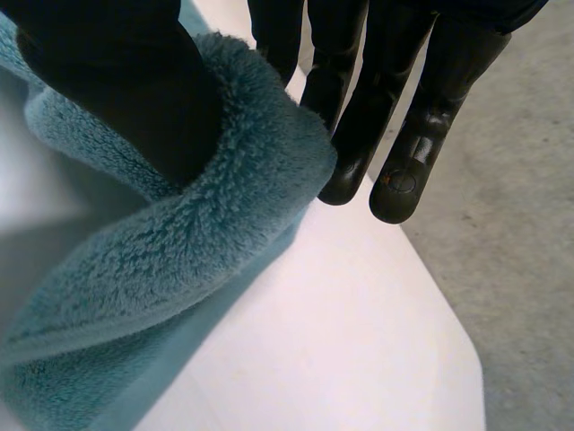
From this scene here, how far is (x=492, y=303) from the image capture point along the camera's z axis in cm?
62.0

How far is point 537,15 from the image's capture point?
509 mm

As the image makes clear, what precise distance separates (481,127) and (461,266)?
0.796 feet

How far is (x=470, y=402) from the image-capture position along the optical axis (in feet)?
1.661

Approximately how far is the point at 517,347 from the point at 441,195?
0.299m

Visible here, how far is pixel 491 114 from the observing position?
55.9 centimetres

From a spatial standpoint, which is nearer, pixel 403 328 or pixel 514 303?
pixel 403 328

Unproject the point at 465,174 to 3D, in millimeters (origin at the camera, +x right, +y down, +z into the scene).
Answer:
(307, -64, 595)

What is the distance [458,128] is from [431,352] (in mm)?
358

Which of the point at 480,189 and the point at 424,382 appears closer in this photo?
the point at 424,382

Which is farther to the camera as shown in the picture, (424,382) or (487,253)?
(487,253)

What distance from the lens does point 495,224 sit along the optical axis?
590mm

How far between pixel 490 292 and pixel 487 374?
165 millimetres

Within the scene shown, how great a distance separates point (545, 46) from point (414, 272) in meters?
0.388

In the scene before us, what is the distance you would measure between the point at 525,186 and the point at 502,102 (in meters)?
0.137

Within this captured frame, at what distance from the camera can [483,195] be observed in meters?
0.589

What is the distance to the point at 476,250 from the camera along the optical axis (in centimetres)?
61.3

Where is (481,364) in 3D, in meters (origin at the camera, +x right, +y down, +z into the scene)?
(0.367, 0.282, 0.651)

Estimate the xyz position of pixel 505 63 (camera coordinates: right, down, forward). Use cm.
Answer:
(34.0, -22.9, 53.7)

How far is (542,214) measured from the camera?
1.829ft

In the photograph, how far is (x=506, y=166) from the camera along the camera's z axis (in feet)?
1.856
